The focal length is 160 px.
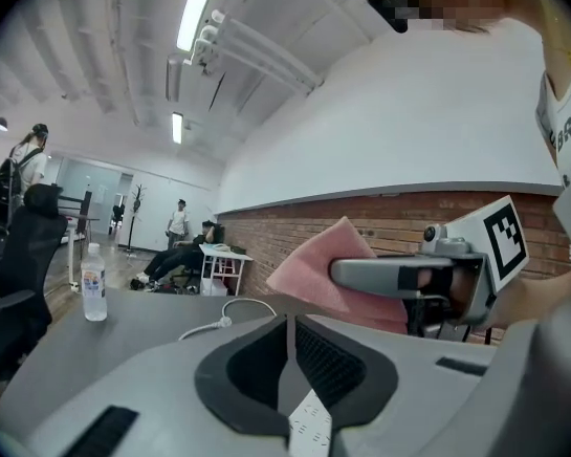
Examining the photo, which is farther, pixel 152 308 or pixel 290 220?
pixel 290 220

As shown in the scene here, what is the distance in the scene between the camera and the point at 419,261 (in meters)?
0.102

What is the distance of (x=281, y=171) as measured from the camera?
164.3cm

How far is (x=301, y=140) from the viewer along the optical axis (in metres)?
1.469

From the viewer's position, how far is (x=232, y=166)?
3808mm

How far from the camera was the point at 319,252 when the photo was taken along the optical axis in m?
0.150

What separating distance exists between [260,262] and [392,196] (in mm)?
1552

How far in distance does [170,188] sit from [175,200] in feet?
1.300

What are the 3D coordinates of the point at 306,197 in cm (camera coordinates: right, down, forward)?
(16.5, -24.7, 124.0)

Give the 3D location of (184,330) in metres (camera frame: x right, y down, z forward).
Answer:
(-0.291, 0.289, 0.360)

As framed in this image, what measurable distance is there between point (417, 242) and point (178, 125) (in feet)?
13.511

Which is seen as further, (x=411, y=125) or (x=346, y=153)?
(x=346, y=153)

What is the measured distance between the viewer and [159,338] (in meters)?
0.292

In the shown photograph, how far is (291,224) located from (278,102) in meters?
2.119

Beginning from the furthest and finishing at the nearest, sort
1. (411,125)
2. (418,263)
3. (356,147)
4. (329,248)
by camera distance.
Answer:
1. (356,147)
2. (411,125)
3. (329,248)
4. (418,263)

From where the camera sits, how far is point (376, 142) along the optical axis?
2.612 ft

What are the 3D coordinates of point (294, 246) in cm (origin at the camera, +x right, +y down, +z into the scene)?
(8.5, 16.6, 142.2)

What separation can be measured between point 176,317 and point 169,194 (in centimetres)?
475.7

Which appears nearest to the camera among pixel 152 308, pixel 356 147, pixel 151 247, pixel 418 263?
pixel 418 263

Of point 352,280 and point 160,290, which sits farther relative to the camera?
point 160,290

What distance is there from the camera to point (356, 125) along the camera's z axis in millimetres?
936

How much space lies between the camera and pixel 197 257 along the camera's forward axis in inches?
97.55

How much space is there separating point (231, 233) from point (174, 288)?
1562 mm
